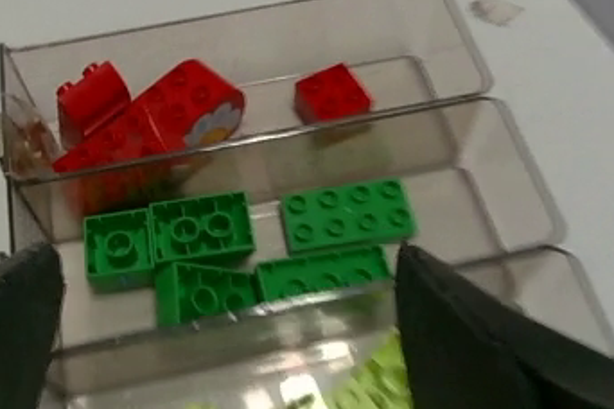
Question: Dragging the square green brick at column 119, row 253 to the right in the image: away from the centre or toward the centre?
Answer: Toward the centre.

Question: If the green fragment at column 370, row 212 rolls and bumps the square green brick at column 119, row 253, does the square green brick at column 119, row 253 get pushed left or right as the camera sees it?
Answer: Left.

